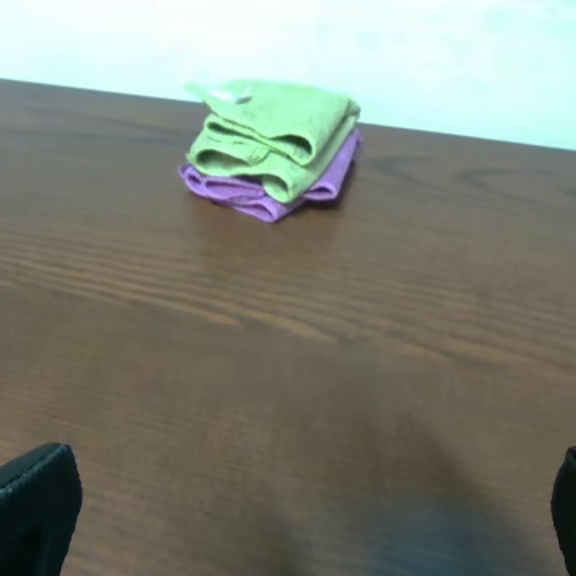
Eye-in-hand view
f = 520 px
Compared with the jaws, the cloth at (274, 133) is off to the left.
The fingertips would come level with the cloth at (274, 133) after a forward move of 0.346 meters.
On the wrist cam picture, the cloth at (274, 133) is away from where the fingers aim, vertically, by 0.003 meters up.
